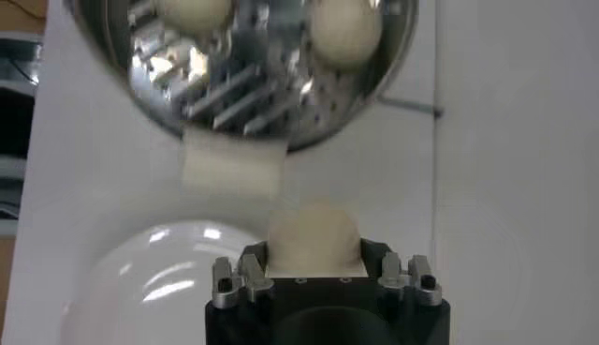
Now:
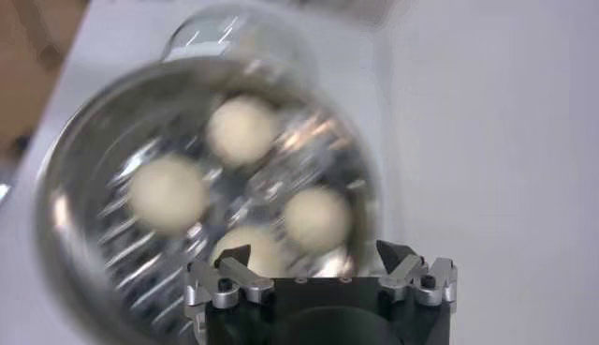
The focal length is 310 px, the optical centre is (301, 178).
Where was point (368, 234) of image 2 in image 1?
[402, 30]
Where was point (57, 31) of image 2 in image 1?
out of view
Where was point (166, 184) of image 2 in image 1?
out of view
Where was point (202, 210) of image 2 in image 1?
[230, 6]
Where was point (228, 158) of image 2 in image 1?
out of view
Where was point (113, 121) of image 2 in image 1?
out of view
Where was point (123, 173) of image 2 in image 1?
out of view
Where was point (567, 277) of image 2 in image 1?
out of view
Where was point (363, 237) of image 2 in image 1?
[397, 36]
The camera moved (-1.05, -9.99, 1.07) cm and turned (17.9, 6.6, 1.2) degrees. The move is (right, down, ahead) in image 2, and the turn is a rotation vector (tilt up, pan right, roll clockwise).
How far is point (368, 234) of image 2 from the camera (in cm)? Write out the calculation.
Same point in image 1: (402, 30)
Lens distortion: small
Without the rotation = (402, 30) rotated by (-17.9, -6.6, -1.2) degrees = (355, 138)
Parallax in y = 138 − 234 = -96 px
Pixels from centre = 138 − 178 = -40 px
Depth = (focal length × move down − pixels from centre × move ahead) ÷ parallax = (310 × (-9.99) − (-40) × 1.07) ÷ (-96) = (-3096.9 − (-42.8)) ÷ (-96) = -3054.1 ÷ (-96) = 31.8 cm
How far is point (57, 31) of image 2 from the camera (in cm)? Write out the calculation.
Same point in image 1: out of view, so can't triangulate
Depth ≈ 130.2 cm
